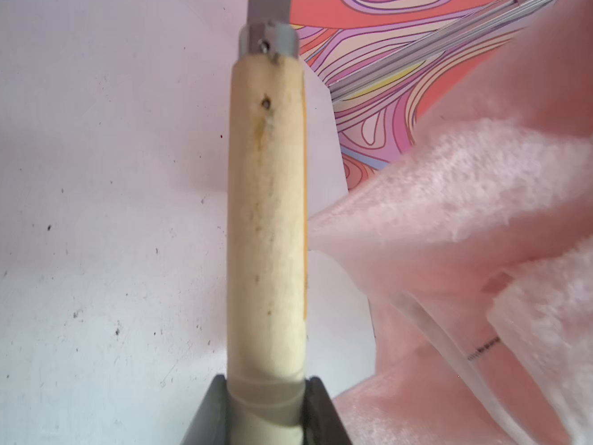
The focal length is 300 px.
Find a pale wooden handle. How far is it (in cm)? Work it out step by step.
Location: (267, 269)
Endpoints: (227, 274), (306, 275)
Size in the image = √((306 − 227)² + (275 − 274)²) = 79 px
Actual size ≈ 2.2 cm
Distance from the camera = focal length × actual size / size in the image = 300 × 2.2 / 79 = 8.4 cm
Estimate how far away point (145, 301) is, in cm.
23.5
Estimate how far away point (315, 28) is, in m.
0.635
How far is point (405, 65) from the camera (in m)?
0.745
